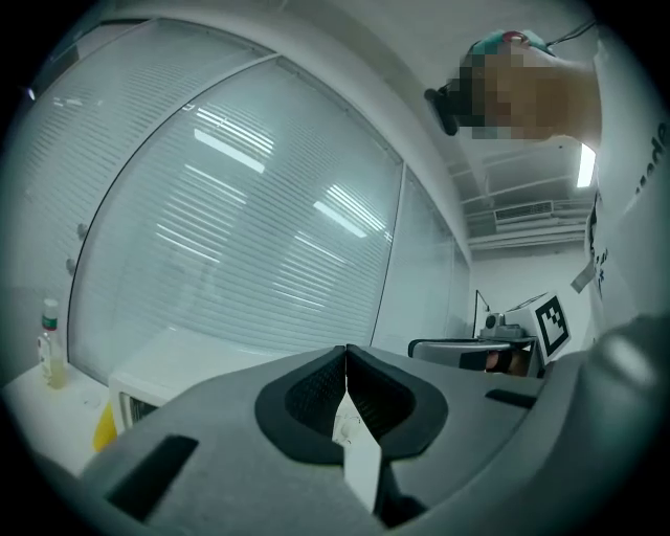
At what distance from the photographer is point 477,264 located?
2.028 m

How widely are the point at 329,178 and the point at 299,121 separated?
293 mm

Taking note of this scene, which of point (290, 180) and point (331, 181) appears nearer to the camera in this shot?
point (290, 180)

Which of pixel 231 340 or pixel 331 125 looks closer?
pixel 231 340

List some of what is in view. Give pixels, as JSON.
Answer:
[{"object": "microwave", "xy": [158, 380]}]

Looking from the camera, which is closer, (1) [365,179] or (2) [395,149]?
(1) [365,179]

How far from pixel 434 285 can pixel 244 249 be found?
127.5cm

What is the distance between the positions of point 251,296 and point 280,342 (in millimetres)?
169

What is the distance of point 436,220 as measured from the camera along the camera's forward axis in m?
1.305

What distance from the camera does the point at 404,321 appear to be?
84.0cm

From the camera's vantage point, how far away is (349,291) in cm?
61.8

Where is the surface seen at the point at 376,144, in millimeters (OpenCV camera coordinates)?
(234, -767, 836)

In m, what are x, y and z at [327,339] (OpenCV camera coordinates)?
(-0.044, 0.269, 0.548)

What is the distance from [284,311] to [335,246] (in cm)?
29.5

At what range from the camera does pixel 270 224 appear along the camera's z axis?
0.450m

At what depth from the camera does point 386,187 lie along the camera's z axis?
0.840 metres

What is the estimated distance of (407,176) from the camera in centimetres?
102.8

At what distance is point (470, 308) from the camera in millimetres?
1897
